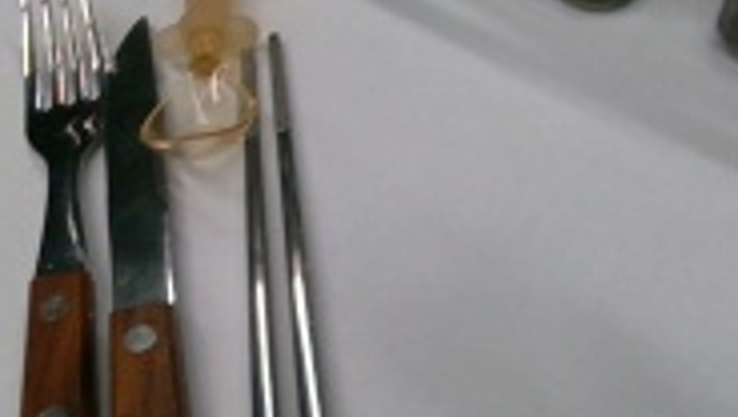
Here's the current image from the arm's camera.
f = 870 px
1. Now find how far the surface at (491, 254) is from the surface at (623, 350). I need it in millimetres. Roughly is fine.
32 mm
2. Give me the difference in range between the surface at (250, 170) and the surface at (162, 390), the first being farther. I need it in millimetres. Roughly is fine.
48 mm
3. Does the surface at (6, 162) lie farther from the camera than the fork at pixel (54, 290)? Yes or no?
yes
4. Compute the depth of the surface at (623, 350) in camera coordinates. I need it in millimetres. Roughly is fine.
162 mm
